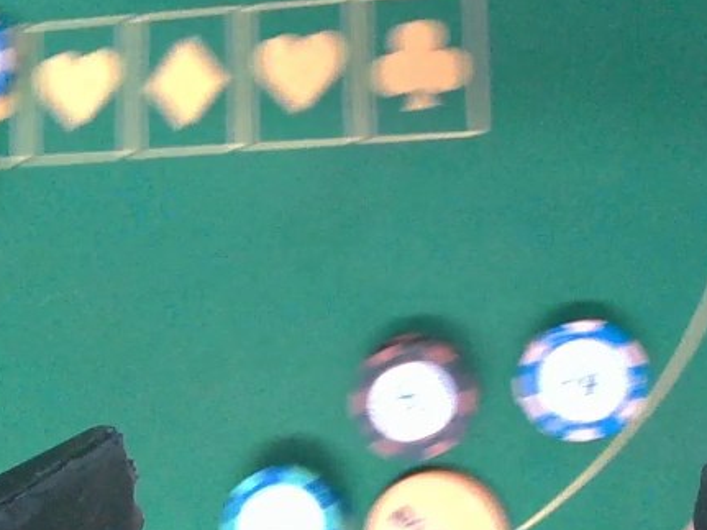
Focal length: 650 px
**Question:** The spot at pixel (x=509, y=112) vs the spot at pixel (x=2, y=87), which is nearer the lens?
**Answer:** The spot at pixel (x=509, y=112)

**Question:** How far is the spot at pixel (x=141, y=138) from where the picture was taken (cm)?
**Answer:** 25.5 cm

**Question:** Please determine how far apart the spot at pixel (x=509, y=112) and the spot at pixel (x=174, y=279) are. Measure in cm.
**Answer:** 14.0 cm

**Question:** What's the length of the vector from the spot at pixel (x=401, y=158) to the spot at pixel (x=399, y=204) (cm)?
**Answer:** 1.7 cm

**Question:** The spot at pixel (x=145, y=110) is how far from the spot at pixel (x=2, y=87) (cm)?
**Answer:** 5.8 cm

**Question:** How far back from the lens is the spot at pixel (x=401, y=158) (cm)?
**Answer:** 23.4 cm

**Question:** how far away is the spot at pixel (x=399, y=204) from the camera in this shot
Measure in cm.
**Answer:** 23.4 cm

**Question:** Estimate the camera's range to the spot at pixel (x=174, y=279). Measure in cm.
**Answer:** 25.2 cm

